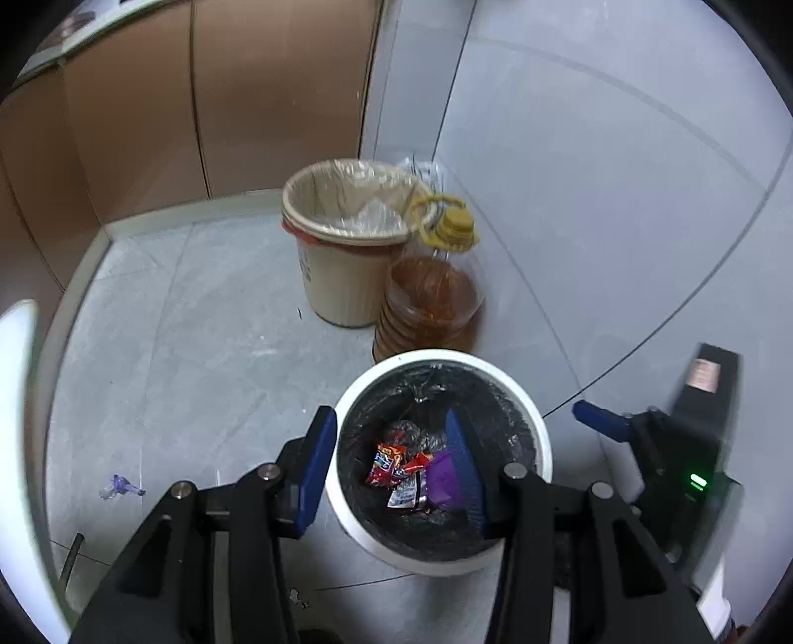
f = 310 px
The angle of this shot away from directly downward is 38°.
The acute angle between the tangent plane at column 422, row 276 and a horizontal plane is 7°.
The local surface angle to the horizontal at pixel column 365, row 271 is 86°.
